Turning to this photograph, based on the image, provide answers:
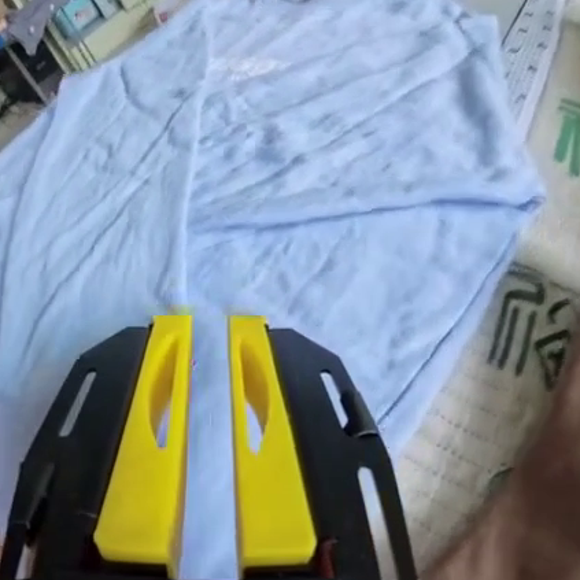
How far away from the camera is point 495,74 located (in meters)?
0.32

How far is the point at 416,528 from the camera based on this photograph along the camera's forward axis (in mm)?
183

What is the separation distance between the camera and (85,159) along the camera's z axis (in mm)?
365

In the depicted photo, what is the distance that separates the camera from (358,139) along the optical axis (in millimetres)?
305

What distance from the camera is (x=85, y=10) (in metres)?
1.83

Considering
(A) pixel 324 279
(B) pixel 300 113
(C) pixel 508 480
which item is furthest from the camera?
(B) pixel 300 113

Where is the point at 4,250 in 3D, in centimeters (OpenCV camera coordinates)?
(-28.2, -4.6, 31.3)

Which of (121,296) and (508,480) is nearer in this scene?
(508,480)

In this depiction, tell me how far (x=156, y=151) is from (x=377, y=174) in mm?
209

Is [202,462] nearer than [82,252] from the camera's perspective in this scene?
Yes

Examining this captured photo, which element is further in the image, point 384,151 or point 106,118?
point 106,118

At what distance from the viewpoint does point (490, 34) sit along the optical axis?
351 mm

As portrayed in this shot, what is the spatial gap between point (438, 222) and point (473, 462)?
154mm

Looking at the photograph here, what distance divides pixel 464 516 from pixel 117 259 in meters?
0.29

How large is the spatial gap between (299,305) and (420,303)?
0.07m

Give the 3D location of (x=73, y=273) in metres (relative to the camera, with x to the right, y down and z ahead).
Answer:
(-0.175, -0.016, 0.279)

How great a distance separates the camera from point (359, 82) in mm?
346

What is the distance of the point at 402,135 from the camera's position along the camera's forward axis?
0.981 feet

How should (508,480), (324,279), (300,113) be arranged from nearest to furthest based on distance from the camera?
(508,480) → (324,279) → (300,113)

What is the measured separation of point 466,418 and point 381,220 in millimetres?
139

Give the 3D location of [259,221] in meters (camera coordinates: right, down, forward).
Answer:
(-0.021, -0.049, 0.273)

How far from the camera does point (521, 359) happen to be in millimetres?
217

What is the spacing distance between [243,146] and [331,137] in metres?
0.08
